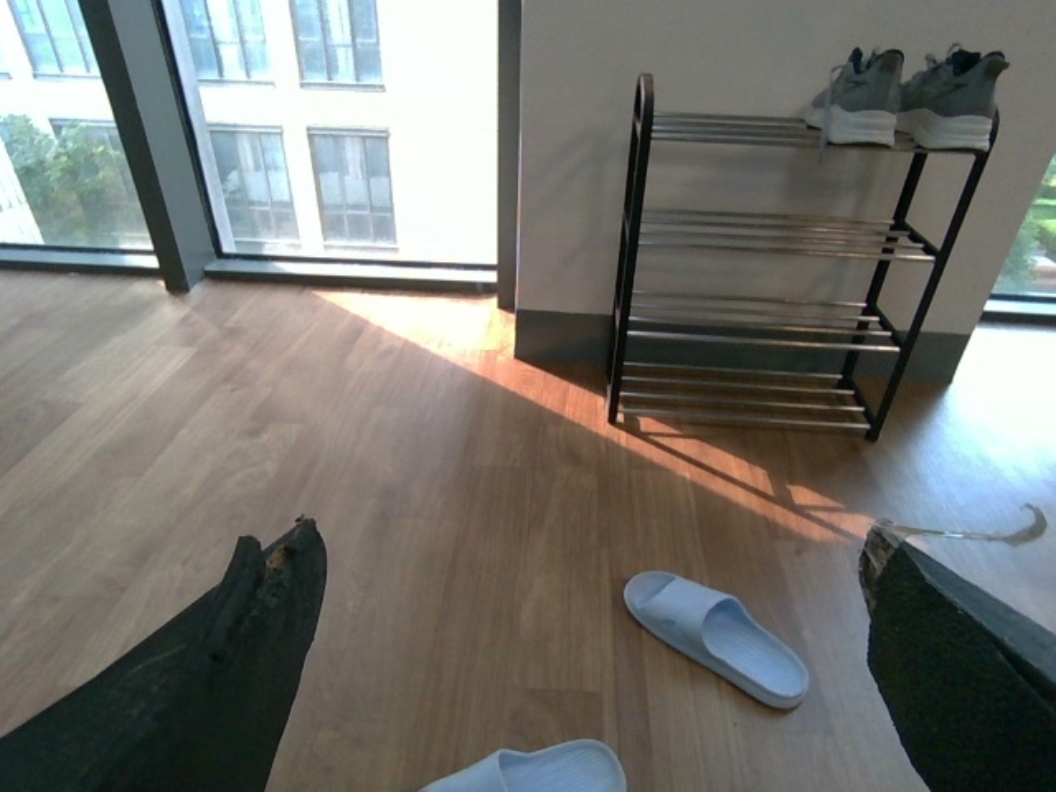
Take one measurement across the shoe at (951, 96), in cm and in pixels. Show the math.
True size: about 11.6 cm
Edges: (943, 147), (960, 46)
Size in pixels = sqrt((960 - 943)^2 + (147 - 46)^2) = 102 px
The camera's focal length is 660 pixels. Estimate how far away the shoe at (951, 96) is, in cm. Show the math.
Depth = focal length * true size / size in pixels = 660 * 11.6 / 102 = 75.1 cm
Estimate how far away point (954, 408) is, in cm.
112.1
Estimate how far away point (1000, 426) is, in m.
1.081
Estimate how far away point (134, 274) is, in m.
1.627
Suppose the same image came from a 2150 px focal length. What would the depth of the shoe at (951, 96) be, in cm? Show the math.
Depth = focal length * true size / size in pixels = 2150 * 11.6 / 102 = 244.5 cm
